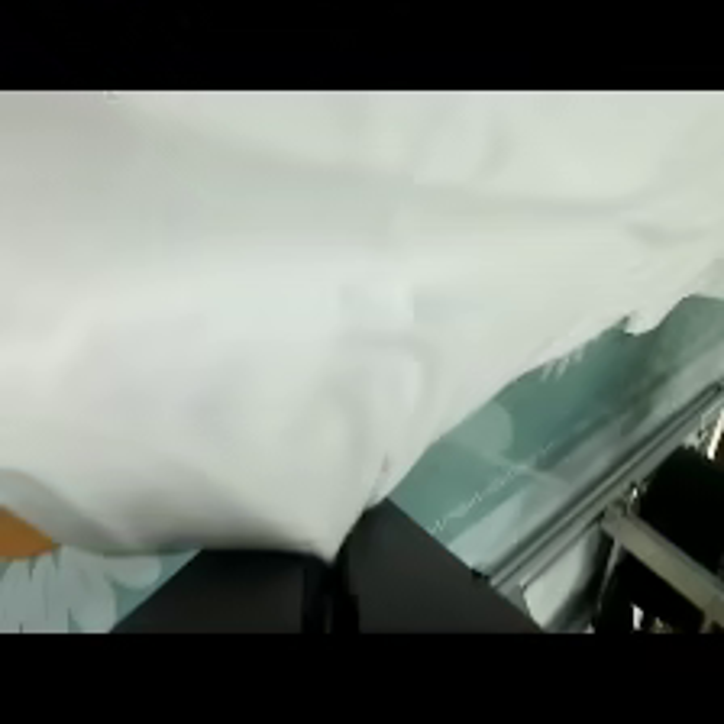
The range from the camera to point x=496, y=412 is 15.5 inches.
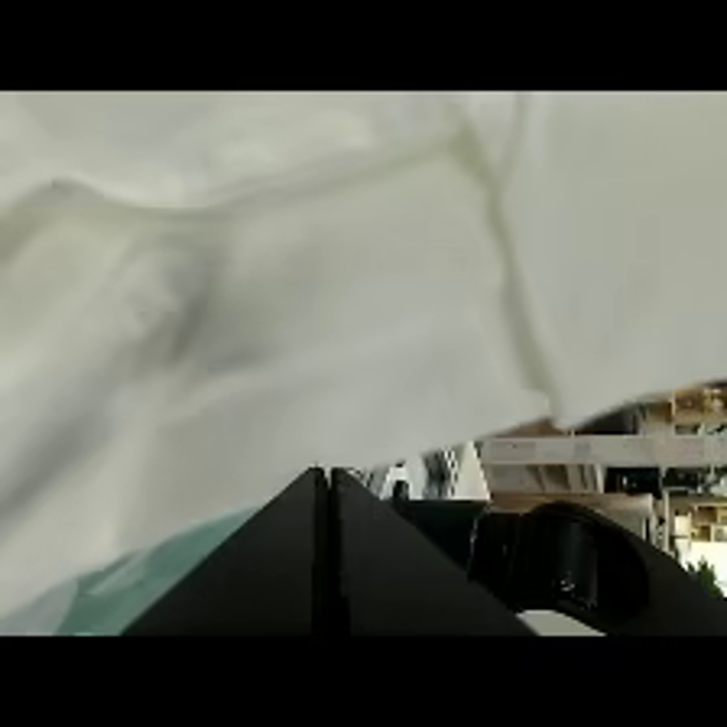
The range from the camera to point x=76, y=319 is 11.5 inches.
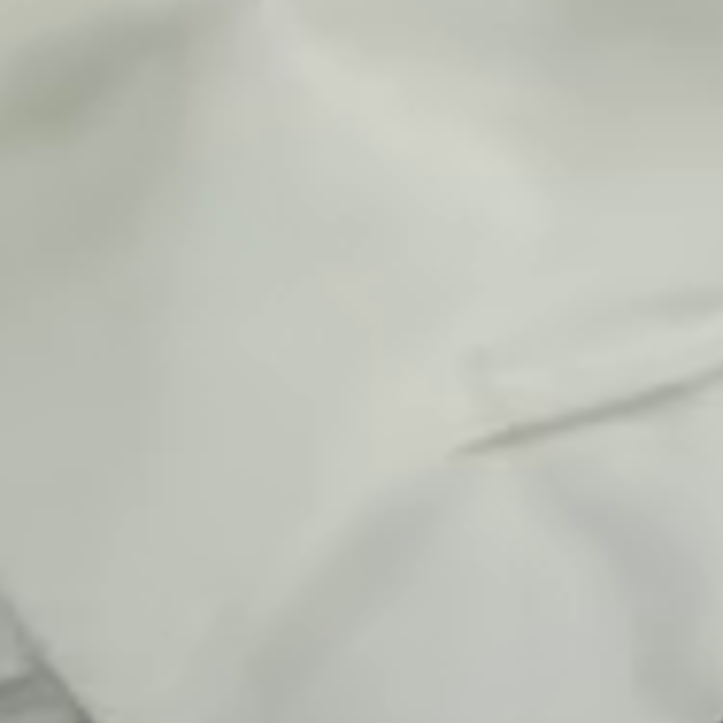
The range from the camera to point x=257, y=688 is 11.3 inches.
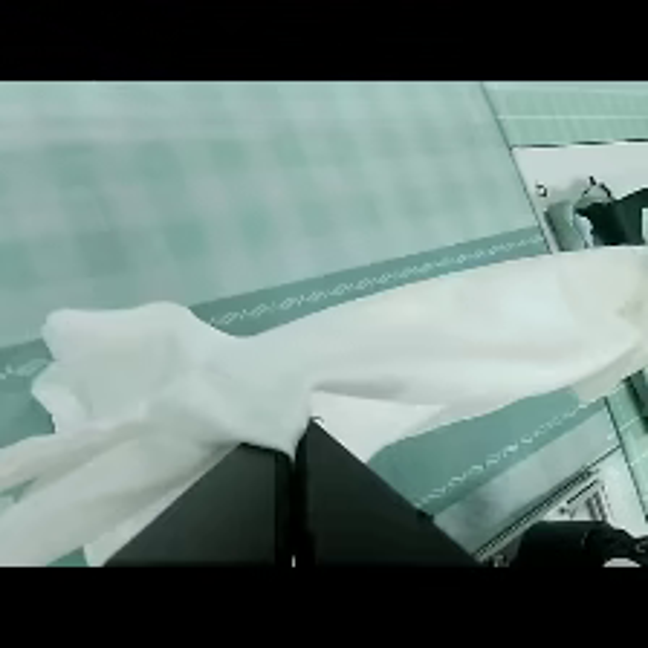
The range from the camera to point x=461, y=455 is 28.6 inches.
